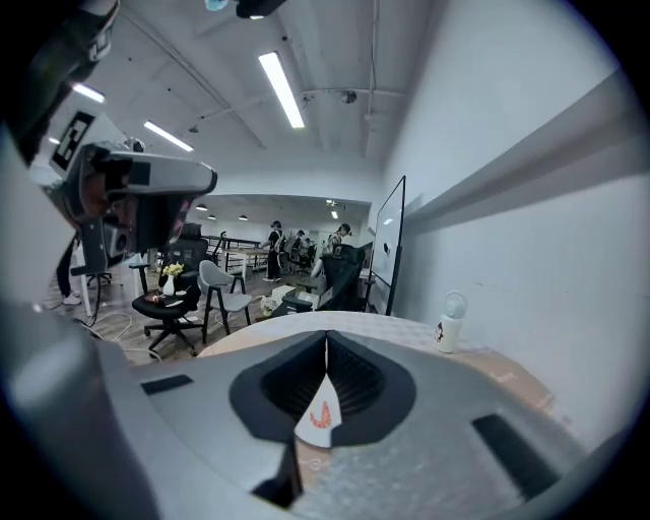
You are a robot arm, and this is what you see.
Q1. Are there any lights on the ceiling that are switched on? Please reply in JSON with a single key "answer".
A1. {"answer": "yes"}

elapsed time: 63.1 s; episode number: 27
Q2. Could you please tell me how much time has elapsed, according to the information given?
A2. The elapsed time is 63.1 s.

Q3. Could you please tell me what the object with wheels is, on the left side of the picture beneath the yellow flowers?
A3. A black office chair

Q4. How far back from the lens is the spot at pixel (253, 184)? Use cm. A rough figure will do.
A4. Maybe 346 centimeters.

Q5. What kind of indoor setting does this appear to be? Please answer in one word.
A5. Office

